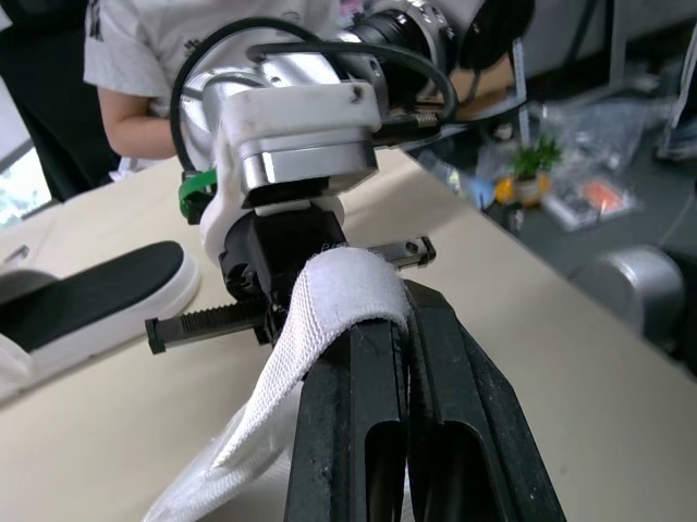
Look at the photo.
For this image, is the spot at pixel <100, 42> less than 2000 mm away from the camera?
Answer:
Yes
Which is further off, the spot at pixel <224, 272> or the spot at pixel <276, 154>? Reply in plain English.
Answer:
The spot at pixel <224, 272> is the more distant one.
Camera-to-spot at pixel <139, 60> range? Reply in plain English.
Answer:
It's 805 mm away.
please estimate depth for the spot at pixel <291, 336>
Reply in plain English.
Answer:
Depth: 76 mm.
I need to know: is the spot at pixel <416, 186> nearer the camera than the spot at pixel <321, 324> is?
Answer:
No
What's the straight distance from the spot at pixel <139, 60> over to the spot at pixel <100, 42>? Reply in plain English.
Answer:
I get 71 mm.
